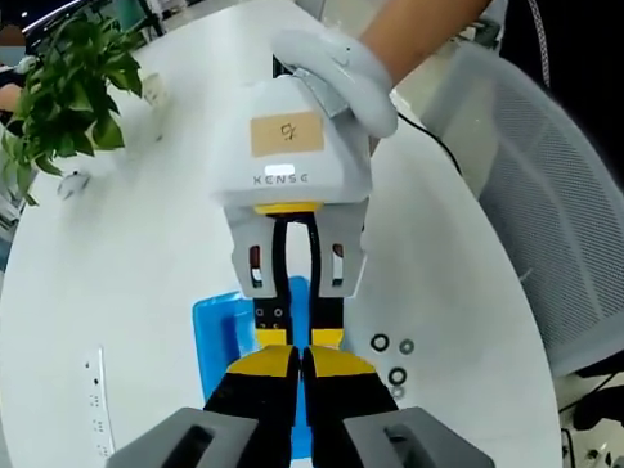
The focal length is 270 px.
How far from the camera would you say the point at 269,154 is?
8.9 cm

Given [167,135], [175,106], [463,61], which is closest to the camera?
[463,61]

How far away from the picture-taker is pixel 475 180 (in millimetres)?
360

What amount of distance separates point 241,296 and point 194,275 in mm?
111

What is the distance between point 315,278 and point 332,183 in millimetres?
92

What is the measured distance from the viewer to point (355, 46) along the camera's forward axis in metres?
0.080

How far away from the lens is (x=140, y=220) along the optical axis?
38.9 centimetres

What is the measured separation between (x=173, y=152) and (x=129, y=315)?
1.028 feet

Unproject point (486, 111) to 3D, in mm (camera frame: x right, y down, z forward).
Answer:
(253, -172, 301)

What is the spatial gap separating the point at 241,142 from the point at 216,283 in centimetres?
26.3

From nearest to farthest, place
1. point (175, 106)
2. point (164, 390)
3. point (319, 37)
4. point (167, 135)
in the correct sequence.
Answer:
1. point (319, 37)
2. point (164, 390)
3. point (167, 135)
4. point (175, 106)

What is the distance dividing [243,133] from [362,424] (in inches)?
3.85

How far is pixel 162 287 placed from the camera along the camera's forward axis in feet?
1.069

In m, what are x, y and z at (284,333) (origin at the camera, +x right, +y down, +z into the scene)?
(-0.017, 0.065, 0.169)

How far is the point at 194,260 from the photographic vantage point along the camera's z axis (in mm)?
338

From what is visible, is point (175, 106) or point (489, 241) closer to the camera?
point (489, 241)

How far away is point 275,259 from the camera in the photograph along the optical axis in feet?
0.552

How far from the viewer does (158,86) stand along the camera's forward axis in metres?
0.531

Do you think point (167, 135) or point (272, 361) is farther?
point (167, 135)

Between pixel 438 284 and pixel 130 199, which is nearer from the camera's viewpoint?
pixel 438 284

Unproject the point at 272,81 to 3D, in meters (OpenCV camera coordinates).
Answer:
(-0.015, -0.061, 0.095)

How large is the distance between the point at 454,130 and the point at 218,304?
40.9cm

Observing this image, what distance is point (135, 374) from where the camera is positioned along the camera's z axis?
0.881 feet
